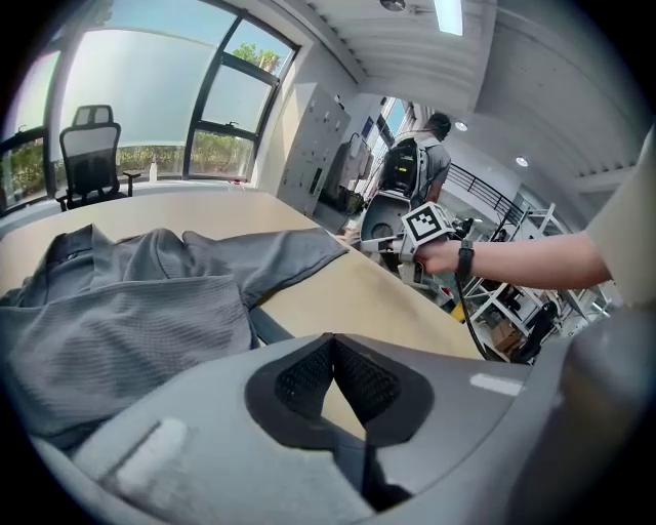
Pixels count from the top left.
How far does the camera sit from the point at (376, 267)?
about 46.2 centimetres
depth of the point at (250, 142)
about 170.2 centimetres
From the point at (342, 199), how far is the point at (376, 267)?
about 287.6 centimetres
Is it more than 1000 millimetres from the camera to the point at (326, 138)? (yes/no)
yes
